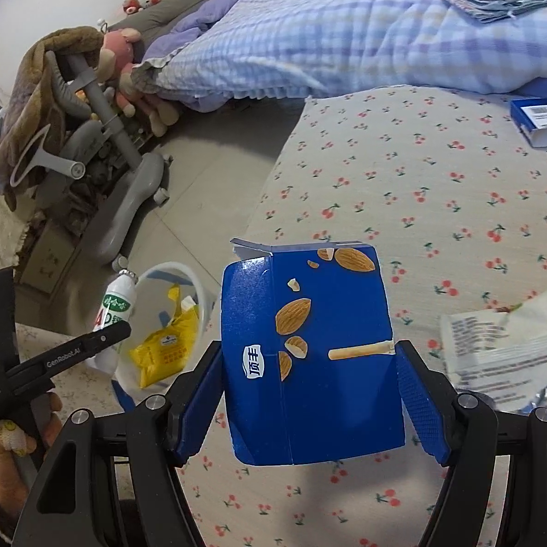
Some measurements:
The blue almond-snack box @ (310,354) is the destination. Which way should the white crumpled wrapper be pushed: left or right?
left
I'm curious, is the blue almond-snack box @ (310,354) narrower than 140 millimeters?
Yes
